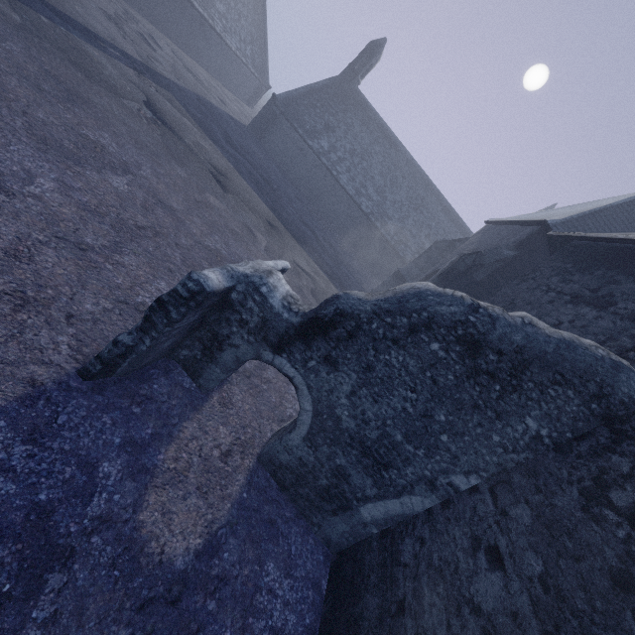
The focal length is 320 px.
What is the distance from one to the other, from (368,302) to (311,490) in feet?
9.68

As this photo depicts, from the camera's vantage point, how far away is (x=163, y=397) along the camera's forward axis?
4.31 m

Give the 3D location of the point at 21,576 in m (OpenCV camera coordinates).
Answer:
(-2.25, 1.97, 2.41)

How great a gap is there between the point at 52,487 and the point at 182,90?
64.0 ft

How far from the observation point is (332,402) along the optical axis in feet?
14.3

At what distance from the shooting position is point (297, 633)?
3.71 metres

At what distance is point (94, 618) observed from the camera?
2.56m

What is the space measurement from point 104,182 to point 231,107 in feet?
81.3

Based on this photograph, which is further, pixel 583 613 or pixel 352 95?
pixel 352 95

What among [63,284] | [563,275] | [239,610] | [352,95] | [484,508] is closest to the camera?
[239,610]

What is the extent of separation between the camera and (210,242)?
27.0 ft

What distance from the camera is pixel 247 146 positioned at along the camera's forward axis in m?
20.7

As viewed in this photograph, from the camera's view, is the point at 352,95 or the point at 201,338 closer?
the point at 201,338

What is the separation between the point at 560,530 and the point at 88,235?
23.5 ft

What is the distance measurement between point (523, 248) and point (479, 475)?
1012cm

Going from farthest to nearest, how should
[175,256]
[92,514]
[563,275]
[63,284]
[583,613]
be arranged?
[563,275] → [175,256] → [63,284] → [92,514] → [583,613]

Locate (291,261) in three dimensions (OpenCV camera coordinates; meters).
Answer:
(-1.03, -2.20, 12.45)

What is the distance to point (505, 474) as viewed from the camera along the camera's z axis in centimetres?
388

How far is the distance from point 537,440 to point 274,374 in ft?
15.0

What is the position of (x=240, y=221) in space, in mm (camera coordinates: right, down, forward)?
(-2638, -3284, 10891)

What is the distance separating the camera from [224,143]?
16.3 meters

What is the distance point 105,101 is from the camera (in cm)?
870
